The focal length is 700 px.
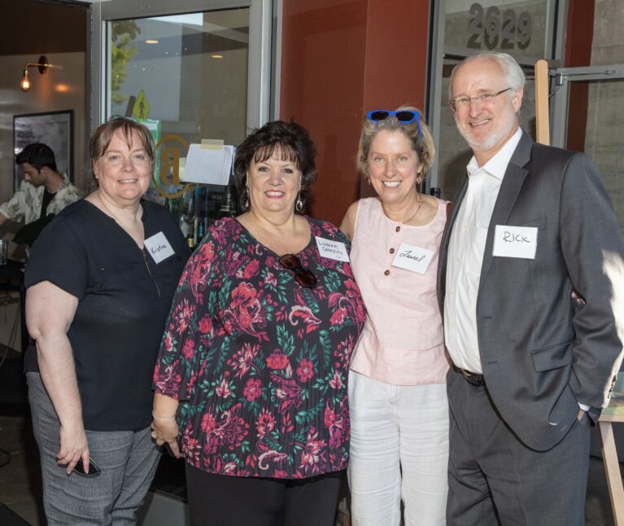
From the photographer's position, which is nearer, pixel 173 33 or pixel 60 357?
pixel 60 357

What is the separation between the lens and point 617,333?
1895 mm

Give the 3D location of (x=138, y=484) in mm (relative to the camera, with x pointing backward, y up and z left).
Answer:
(-2453, -772, 603)

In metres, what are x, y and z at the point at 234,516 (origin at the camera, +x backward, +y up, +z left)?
(-2.22, -0.80, 0.24)

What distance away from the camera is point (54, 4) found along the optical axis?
3441mm

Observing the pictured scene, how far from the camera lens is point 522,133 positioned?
2.12 metres

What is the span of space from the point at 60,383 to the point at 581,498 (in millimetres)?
1599

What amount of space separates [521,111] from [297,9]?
219 cm

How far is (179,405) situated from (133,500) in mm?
460

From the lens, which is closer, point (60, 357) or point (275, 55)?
point (60, 357)

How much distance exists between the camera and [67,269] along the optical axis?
2133mm

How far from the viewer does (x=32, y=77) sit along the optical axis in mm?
8000

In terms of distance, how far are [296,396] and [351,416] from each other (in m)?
0.25

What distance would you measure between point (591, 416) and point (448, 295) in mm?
531

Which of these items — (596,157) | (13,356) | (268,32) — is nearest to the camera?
(268,32)

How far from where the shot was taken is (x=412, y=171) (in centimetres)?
238

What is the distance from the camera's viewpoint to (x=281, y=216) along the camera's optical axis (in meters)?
2.37

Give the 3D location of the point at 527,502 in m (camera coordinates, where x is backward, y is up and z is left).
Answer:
(-2.07, -0.70, -0.63)

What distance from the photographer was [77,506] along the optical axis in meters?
2.27

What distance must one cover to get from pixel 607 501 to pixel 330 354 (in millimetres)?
2638

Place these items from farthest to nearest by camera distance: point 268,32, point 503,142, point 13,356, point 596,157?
point 13,356 > point 596,157 > point 268,32 > point 503,142

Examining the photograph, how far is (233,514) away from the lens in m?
2.22
